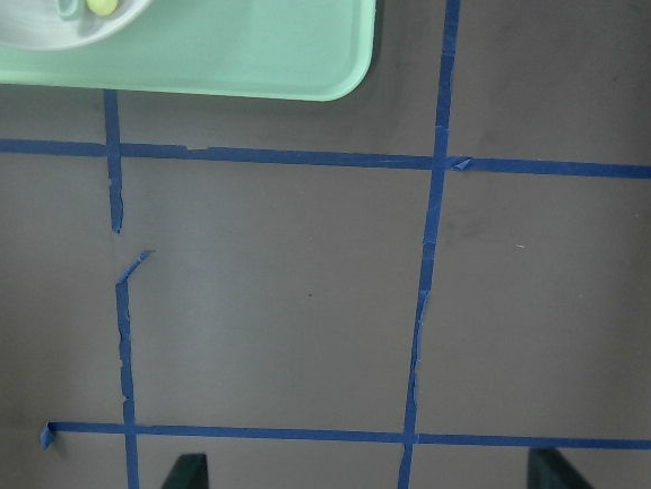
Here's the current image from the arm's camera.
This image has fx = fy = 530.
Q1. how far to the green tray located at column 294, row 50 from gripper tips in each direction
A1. 36 millimeters to the left; 193 millimeters up; 233 millimeters forward

